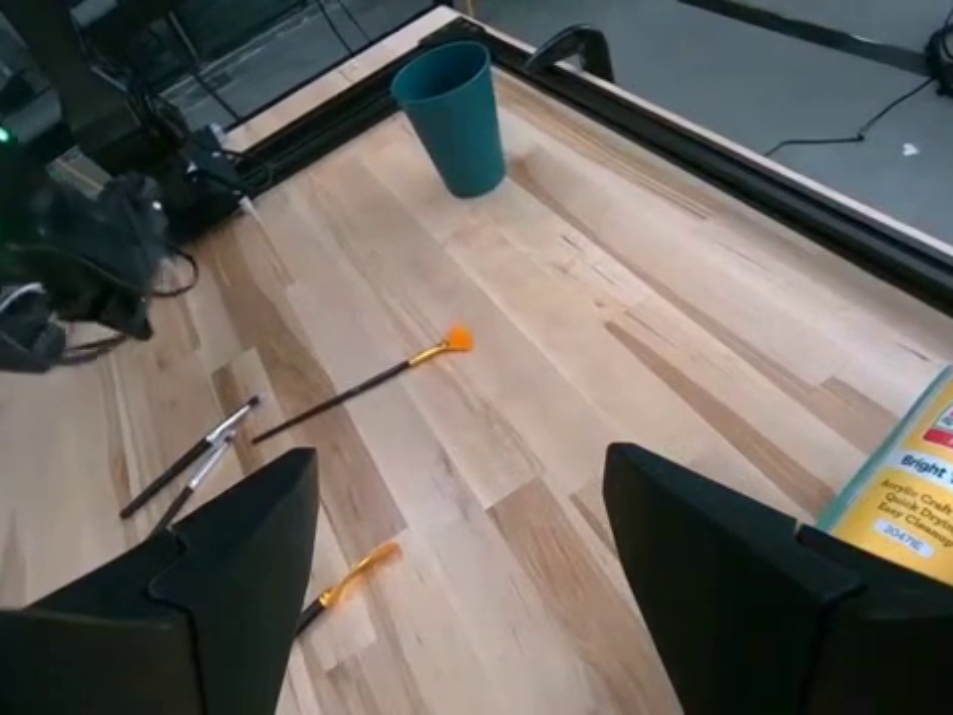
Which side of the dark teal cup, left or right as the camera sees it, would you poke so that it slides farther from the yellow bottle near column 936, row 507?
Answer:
Right
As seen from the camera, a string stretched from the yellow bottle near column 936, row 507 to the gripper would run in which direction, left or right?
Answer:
Left
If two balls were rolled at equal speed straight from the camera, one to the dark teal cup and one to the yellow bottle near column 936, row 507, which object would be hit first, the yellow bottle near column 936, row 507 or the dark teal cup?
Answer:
The yellow bottle
